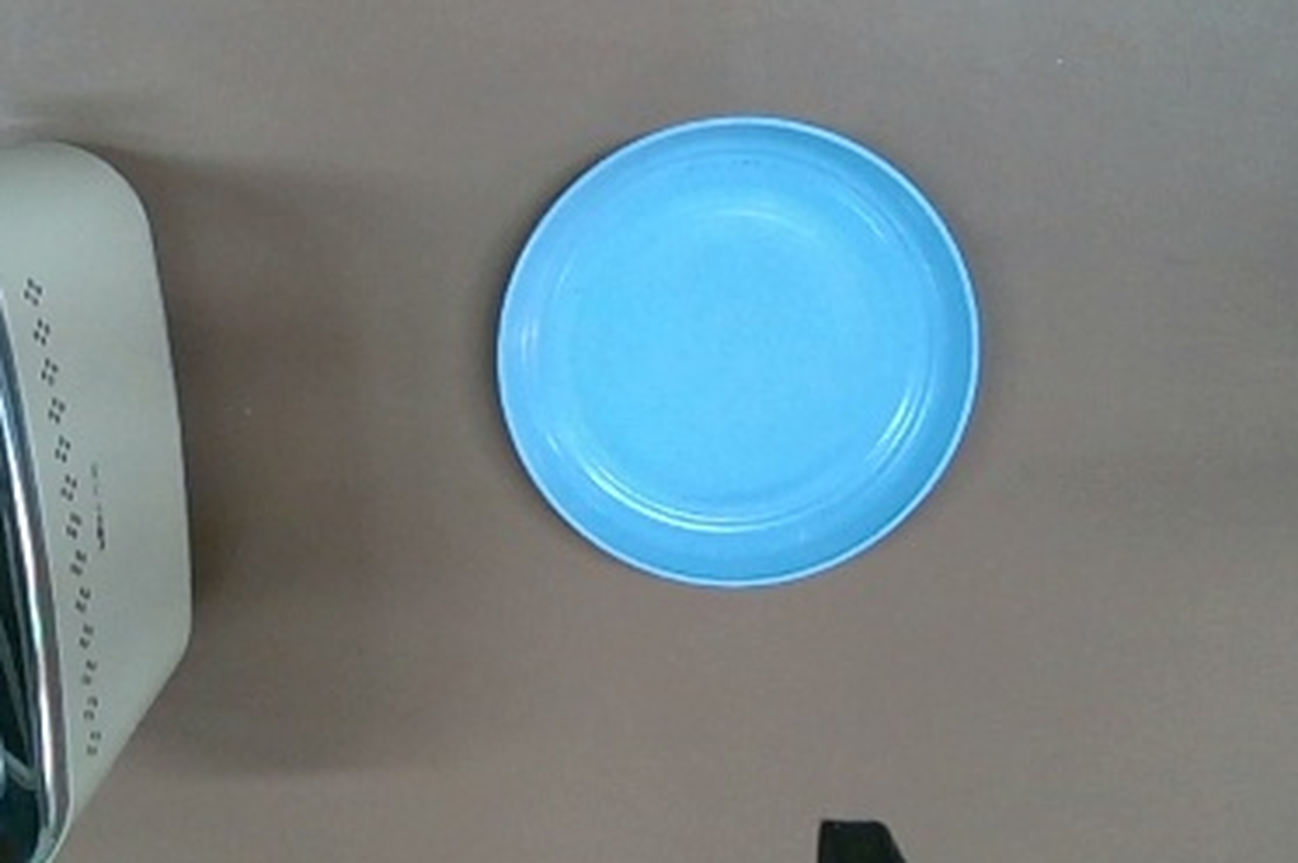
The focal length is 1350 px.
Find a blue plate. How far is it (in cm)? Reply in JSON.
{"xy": [735, 311], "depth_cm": 57.1}
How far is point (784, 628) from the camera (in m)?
0.606
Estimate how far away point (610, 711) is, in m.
0.616
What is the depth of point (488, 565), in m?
0.604
